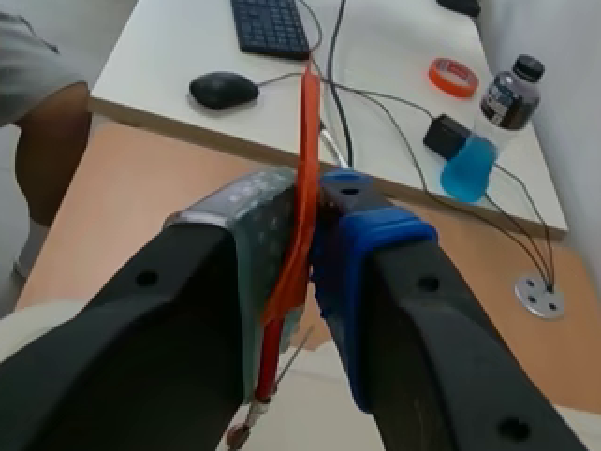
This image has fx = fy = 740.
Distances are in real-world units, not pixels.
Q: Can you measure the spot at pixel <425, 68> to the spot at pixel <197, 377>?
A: approximately 47.4 inches
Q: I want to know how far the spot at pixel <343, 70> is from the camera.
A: approximately 45.4 inches
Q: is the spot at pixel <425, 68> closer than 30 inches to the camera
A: no
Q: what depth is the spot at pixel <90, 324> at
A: approximately 3.2 inches
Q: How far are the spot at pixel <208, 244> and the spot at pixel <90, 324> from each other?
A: approximately 0.9 inches
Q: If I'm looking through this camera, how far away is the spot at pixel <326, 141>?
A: approximately 39.5 inches
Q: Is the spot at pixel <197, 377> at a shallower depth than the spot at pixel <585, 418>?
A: yes
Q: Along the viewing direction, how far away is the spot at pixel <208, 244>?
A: approximately 3.9 inches
